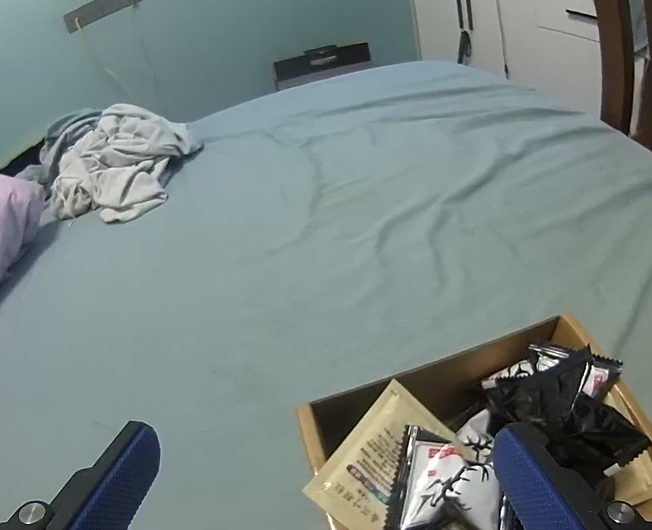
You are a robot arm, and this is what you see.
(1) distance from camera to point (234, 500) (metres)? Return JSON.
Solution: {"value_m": 0.234}
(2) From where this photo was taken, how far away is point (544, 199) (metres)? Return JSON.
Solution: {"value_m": 0.426}
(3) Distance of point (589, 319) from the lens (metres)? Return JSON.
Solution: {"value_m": 0.293}
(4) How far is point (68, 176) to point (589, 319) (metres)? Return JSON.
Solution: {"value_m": 0.821}
